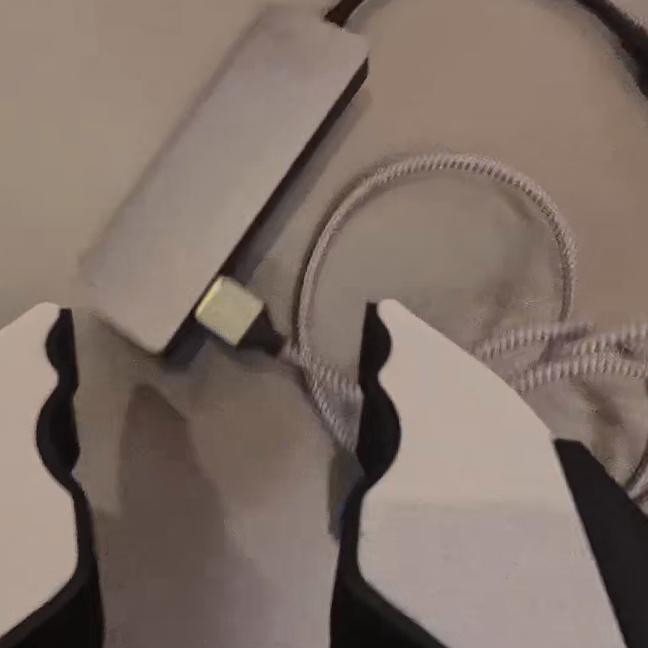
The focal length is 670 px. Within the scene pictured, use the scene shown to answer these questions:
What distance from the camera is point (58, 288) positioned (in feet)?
0.60

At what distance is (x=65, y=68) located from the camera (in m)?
0.19

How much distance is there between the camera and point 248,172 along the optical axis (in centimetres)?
18.2

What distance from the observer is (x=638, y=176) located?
0.717 feet

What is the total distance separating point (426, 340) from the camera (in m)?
0.12

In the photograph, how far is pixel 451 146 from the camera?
0.686 feet

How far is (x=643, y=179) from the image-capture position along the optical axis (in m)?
0.22
